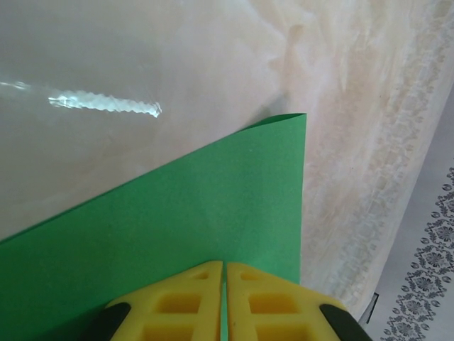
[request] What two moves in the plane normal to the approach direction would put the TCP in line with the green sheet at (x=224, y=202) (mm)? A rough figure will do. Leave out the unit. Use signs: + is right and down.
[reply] (0, -28)
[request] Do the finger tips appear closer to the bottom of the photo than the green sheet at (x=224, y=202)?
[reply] yes
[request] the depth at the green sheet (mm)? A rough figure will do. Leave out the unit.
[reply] 82
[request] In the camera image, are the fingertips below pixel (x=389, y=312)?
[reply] no
